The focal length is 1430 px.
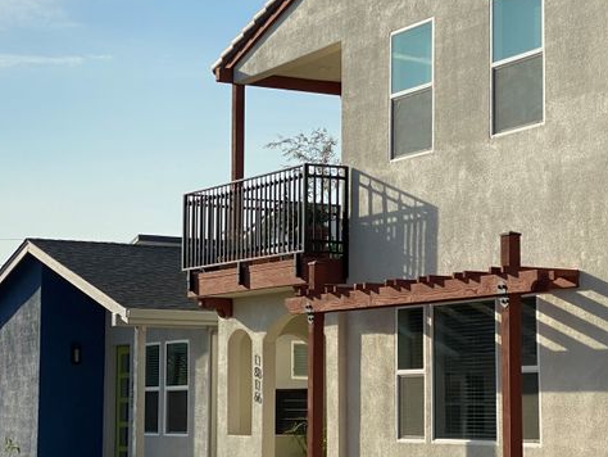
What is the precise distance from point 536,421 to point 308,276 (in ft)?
13.7

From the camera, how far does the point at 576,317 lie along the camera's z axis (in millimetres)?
14443

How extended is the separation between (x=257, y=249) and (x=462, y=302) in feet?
13.5

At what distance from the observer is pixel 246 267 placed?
64.3 ft

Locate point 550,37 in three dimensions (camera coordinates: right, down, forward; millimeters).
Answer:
(2586, -1998, 15161)

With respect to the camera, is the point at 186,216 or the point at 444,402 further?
the point at 186,216

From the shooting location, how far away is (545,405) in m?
14.8

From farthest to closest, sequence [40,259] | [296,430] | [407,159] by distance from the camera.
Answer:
1. [40,259]
2. [296,430]
3. [407,159]

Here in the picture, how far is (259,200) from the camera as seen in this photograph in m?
19.4

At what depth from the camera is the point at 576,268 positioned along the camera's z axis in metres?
14.5

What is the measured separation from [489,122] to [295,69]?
17.8ft

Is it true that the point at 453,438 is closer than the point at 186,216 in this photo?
Yes

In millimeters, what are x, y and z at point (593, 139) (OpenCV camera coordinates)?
(2887, -891, 14473)

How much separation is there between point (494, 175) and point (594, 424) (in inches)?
123

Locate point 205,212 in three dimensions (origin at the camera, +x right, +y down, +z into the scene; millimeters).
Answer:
(-1411, -231, 20565)

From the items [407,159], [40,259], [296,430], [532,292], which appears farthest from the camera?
[40,259]

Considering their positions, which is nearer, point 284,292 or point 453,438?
point 453,438

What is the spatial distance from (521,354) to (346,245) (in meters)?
3.94

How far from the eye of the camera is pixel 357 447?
17.7 metres

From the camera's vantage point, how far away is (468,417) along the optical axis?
52.4ft

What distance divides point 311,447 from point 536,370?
3630mm

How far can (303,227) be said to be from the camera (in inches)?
722

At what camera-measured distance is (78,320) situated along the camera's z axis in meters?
26.6
